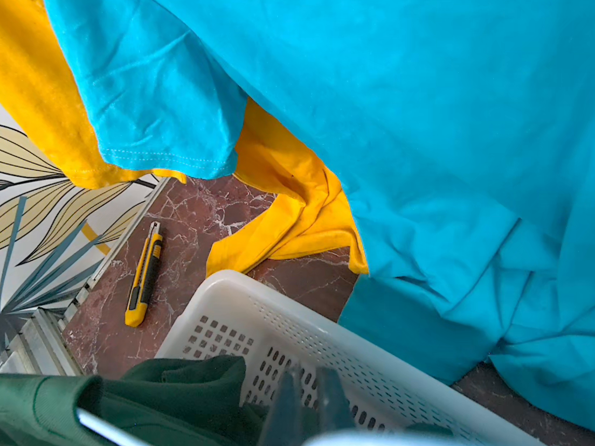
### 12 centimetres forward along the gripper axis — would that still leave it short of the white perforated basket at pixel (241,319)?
yes

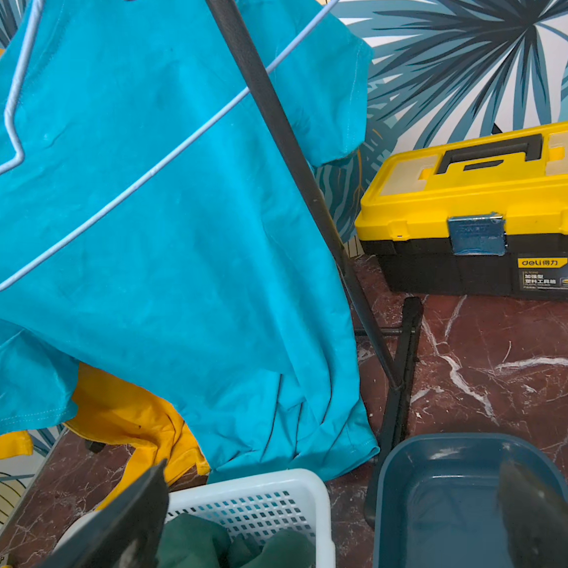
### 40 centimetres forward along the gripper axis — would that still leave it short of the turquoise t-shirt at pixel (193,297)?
no

